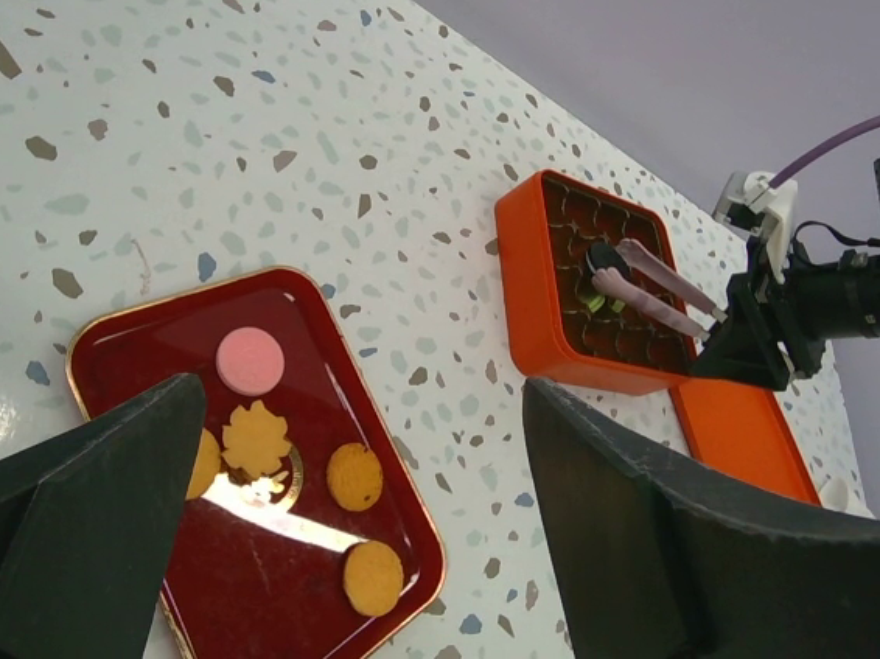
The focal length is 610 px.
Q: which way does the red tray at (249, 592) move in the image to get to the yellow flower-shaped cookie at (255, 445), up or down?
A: up
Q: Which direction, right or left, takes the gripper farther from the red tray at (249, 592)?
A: right
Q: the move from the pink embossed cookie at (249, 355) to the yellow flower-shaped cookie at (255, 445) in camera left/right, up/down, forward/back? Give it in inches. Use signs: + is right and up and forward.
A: 0.4, -2.0, -1.1
